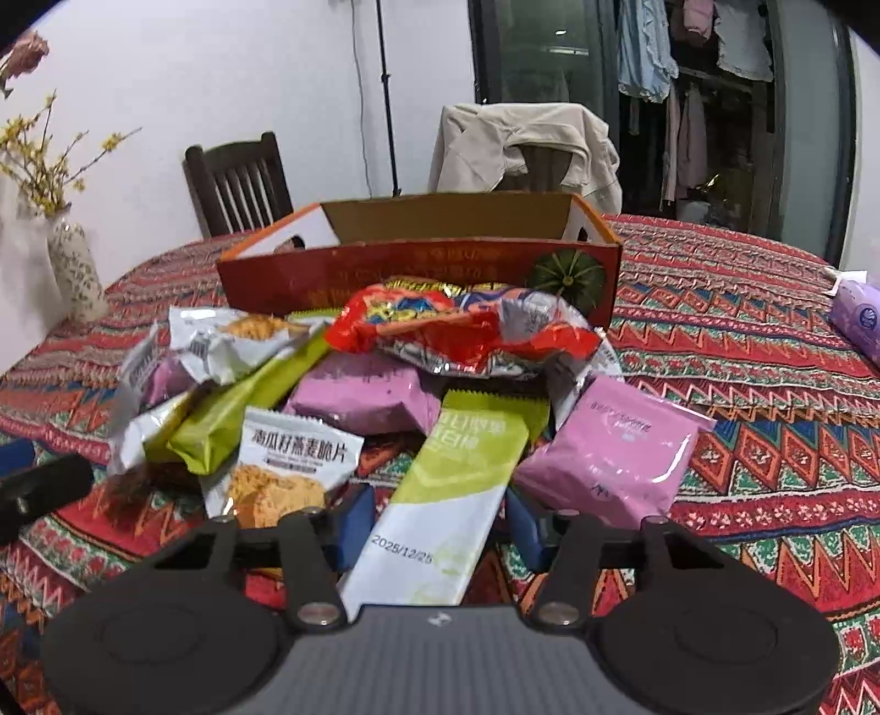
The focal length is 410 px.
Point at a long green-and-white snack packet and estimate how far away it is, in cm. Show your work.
Position in the image: (449, 489)
Edge pixels: (397, 486), (489, 530)
Size in the image = √((489 - 397)² + (530 - 486)²) = 102 px
True size ≈ 4.1 cm
Depth = focal length × true size / size in the image = 410 × 4.1 / 102 = 16.5 cm
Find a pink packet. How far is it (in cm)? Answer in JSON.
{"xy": [616, 451], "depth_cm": 16.2}
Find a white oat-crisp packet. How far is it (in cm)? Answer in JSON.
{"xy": [292, 468], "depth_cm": 17.9}
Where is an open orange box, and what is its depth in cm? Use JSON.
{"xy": [418, 263], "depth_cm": 28.1}
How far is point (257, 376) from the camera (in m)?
0.202
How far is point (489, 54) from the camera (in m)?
1.402
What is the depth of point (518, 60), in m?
1.453
